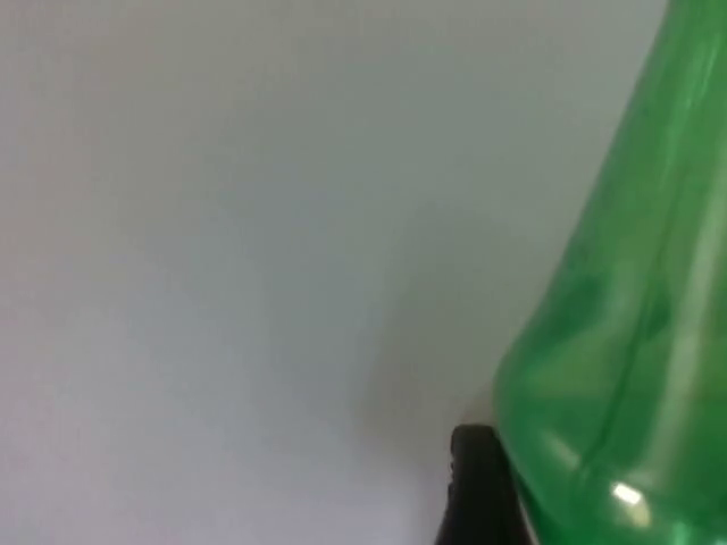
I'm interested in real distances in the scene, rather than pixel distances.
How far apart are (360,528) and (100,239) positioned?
65mm

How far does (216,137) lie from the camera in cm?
10.5

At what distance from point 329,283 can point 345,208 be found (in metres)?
0.012

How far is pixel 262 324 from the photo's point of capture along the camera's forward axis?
112 millimetres

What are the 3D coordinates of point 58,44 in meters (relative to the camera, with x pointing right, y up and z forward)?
(-0.045, 0.035, 0.101)

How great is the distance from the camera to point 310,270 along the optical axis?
110 millimetres

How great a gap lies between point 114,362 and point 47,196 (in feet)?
0.091

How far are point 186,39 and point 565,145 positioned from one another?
0.189 ft

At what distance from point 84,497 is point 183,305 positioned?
3.9 centimetres

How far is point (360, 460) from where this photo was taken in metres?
0.118

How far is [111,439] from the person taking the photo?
0.117 meters

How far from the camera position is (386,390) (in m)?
0.114

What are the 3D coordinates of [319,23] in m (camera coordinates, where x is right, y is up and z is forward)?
(-0.007, 0.038, 0.101)

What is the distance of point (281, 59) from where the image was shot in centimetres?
10.2

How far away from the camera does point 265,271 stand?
0.360ft

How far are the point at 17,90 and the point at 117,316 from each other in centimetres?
3.6

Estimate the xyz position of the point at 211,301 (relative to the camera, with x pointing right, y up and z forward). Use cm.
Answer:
(-2.5, -0.3, 11.1)

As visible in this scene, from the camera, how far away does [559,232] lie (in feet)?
0.354
